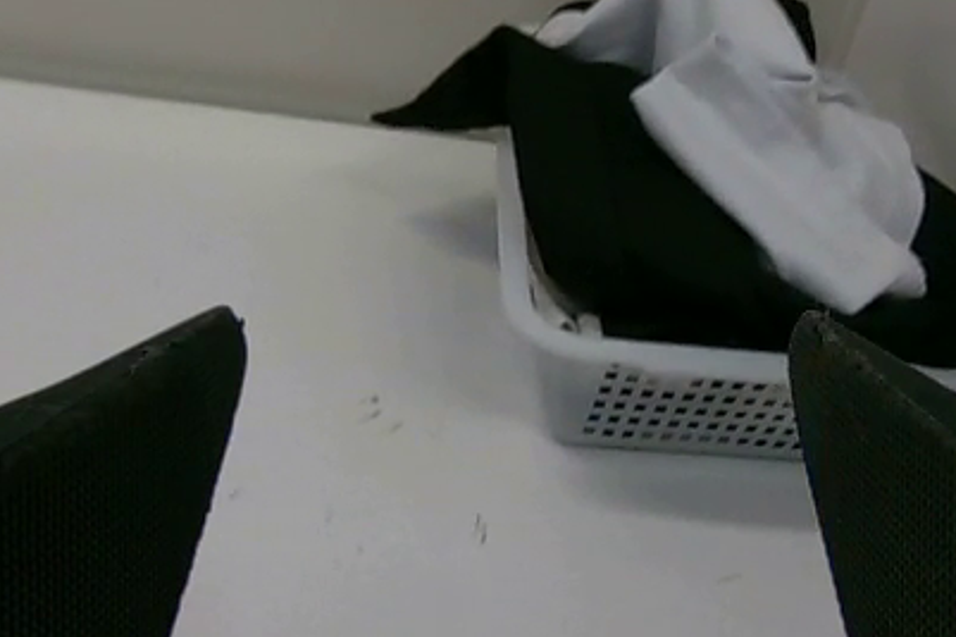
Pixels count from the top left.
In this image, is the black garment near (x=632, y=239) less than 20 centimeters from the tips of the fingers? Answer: No
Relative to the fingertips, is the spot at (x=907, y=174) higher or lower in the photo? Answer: Higher
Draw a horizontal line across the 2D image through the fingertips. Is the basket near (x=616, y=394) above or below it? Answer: Below
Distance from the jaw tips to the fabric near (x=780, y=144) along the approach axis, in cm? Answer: 23.8 centimeters
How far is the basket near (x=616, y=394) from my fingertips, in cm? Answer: 32.0 centimeters
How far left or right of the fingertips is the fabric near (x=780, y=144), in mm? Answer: 116 millimeters right
